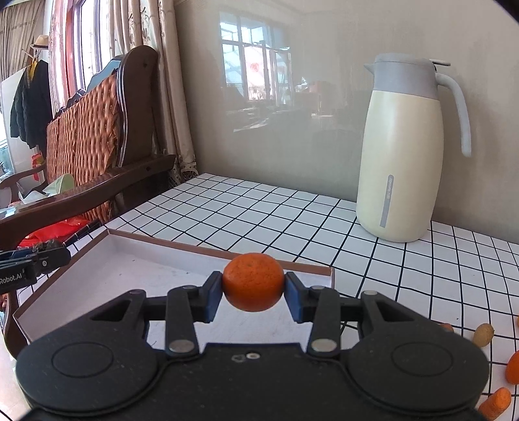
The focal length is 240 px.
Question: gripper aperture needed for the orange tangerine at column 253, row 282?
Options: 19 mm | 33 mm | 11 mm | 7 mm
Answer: 33 mm

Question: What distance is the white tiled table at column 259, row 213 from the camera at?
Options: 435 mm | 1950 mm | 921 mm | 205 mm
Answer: 435 mm

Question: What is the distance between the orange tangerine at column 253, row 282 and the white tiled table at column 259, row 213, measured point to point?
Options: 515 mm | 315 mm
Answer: 315 mm

